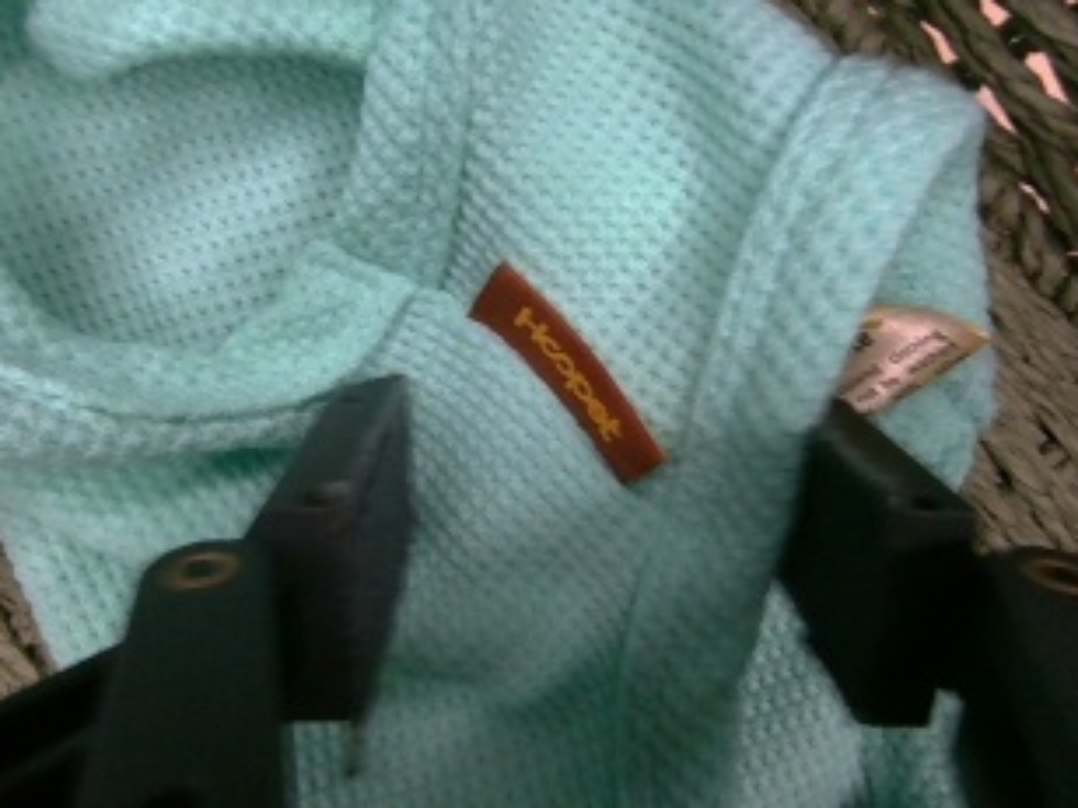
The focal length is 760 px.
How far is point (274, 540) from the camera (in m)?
0.067
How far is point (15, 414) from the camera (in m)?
0.080
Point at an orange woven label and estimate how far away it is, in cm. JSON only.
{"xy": [568, 376], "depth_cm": 8.6}
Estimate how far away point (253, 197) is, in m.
0.092
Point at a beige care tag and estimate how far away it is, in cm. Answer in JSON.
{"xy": [908, 355], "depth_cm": 8.2}
